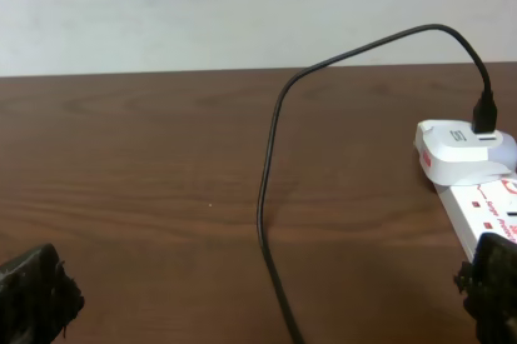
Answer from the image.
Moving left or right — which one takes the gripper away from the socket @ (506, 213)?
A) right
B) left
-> B) left
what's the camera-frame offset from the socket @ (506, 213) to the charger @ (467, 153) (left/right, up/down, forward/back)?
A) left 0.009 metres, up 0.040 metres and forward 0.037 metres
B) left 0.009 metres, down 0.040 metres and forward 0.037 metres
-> A) left 0.009 metres, up 0.040 metres and forward 0.037 metres
